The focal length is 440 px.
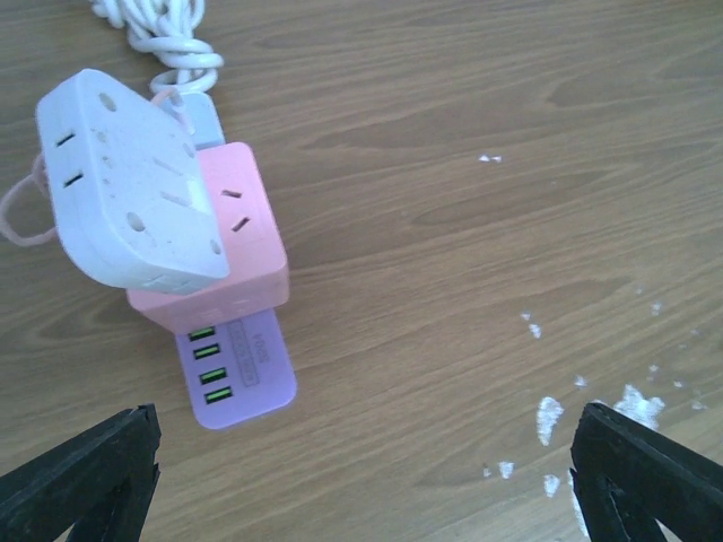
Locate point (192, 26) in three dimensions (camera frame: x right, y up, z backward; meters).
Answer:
(-0.112, 0.167, -0.294)

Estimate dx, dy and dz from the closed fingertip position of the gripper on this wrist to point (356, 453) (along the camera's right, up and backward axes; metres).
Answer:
(-0.003, -0.061, -0.141)

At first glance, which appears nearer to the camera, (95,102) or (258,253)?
(95,102)

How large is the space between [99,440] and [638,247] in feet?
1.10

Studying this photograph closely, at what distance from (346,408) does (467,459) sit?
72 millimetres

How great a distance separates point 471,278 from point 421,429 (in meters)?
0.10

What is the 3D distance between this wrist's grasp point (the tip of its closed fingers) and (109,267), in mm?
79

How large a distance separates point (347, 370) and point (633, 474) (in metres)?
0.19

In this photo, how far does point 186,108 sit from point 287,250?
0.316 feet

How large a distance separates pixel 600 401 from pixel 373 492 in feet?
0.48

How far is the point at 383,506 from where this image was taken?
0.23m

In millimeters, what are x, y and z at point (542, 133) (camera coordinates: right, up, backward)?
(136, 105, -326)

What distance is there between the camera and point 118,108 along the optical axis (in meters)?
0.13

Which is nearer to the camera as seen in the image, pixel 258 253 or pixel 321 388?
pixel 258 253

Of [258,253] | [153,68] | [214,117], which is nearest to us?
[258,253]

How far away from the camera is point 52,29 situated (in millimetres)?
296

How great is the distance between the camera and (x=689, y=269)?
1.002 feet

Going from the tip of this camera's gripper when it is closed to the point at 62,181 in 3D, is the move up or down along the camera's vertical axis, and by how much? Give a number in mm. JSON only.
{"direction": "up", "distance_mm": 59}

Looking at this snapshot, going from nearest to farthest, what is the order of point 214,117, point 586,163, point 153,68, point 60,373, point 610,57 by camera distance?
point 214,117
point 60,373
point 153,68
point 586,163
point 610,57

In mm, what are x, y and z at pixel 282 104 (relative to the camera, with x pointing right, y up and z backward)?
(-52, 117, -302)

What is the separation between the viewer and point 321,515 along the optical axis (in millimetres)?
224

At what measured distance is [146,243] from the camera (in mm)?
121

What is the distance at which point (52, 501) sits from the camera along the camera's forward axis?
6.4cm

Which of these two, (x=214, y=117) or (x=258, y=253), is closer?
(x=258, y=253)

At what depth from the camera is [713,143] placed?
1.140 feet

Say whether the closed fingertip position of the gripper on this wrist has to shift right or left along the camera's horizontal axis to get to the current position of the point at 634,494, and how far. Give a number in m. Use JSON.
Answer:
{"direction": "right", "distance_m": 0.045}

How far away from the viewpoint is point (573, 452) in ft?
0.31
